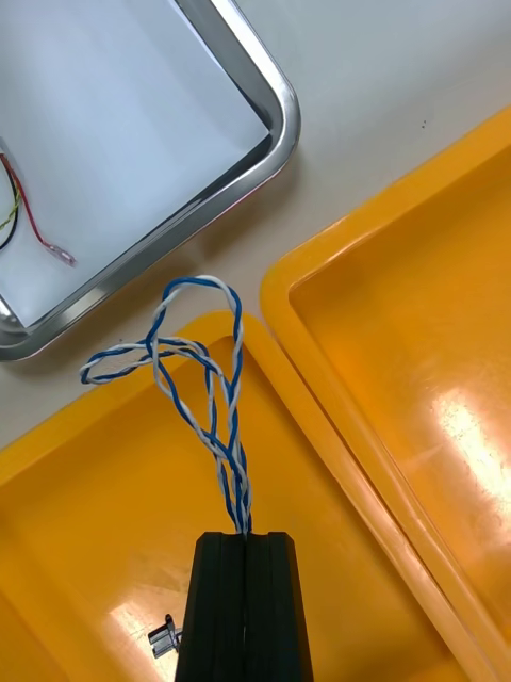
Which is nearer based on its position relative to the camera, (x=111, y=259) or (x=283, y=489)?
(x=111, y=259)

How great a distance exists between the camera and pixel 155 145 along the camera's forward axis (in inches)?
10.85

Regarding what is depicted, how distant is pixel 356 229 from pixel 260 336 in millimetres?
75

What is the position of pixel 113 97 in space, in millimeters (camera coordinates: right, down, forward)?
(-87, -159, 272)

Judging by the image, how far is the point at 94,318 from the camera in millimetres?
296

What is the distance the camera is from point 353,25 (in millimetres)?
267

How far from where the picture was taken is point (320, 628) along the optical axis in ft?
1.053

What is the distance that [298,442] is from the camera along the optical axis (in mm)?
302

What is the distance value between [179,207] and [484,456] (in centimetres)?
27.8

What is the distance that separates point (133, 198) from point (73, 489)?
0.214m

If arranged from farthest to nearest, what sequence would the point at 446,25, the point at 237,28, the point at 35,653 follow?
the point at 35,653
the point at 446,25
the point at 237,28

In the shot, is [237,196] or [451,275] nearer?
[237,196]

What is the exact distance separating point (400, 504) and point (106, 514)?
0.685ft

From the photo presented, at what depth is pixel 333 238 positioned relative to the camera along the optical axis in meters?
0.219

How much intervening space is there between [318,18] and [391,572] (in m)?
0.390

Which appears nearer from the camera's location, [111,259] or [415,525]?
[415,525]

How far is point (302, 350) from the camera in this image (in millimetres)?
228

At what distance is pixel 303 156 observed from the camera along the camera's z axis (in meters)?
0.278

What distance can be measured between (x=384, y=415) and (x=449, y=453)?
0.056 meters

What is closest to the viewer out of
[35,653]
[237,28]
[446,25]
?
[237,28]

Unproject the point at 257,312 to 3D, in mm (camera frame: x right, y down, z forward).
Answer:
(7, -19, 293)

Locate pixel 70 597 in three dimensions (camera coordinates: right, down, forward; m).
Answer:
(-0.136, 0.198, 0.321)

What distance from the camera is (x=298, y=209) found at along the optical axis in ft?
0.929
